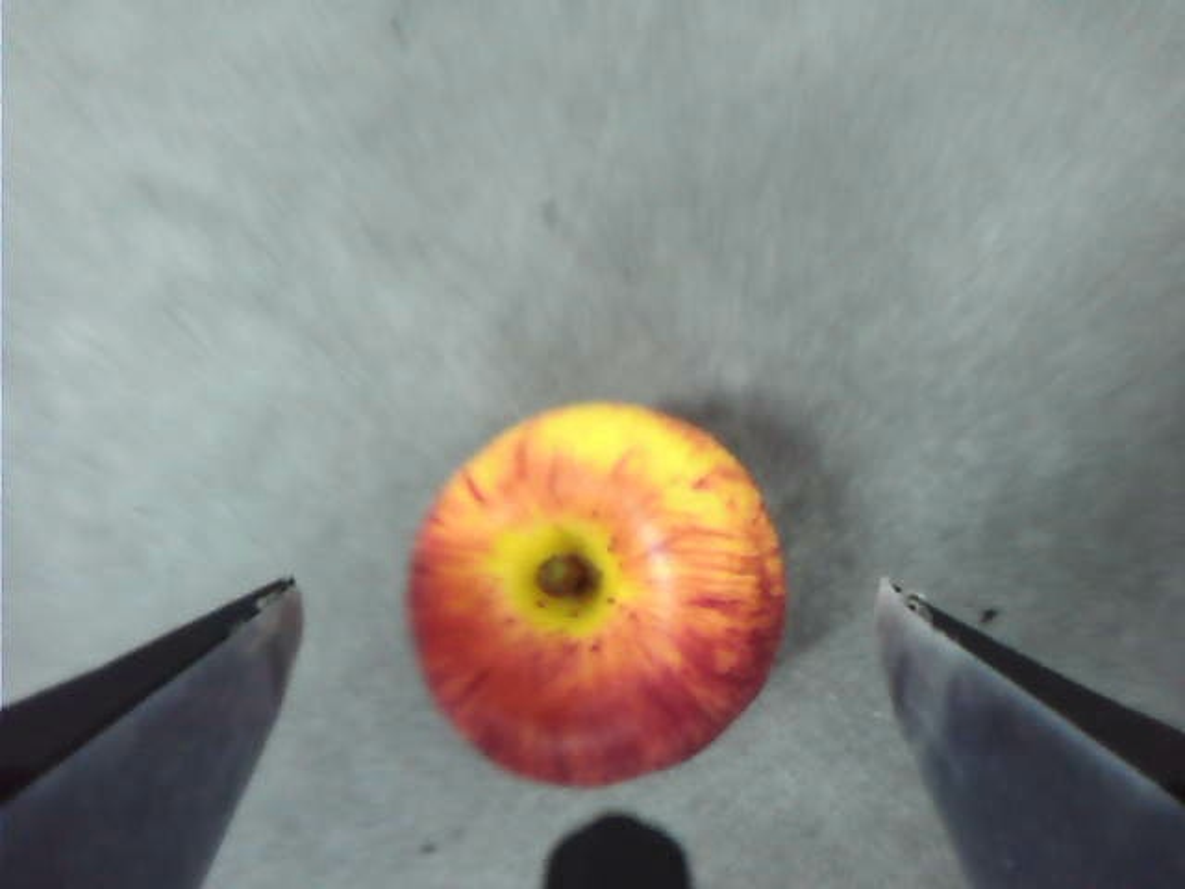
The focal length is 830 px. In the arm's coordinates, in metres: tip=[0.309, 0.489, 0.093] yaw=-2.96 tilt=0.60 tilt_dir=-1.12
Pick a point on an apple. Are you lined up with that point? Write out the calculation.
Apple: pixel (597, 589)
Spot straight below the gripper: (609, 603)
Offset right in the image ≈ -0.003 m
Offset up in the image ≈ 0.002 m
Image right, in the arm's axes = (cos(yaw), sin(yaw)) = (cos(-2.96), sin(-2.96)) = (-0.984, -0.181)
Image up, in the arm's axes = (-sin(yaw), cos(yaw)) = (0.181, -0.984)
Move = offset right * image right + offset up * image up = -0.003 * (-0.984, -0.181) + 0.002 * (0.181, -0.984) = (0.003, -0.001) m
Goal = tip + move = (0.309, 0.489) + (0.003, -0.001) = (0.312, 0.488) m
Length of the move = sqrt(0.003^2 + (-0.001)^2) = 0.003 m
Lined up (within 0.02 m)? 0.003 < 0.02, so yes
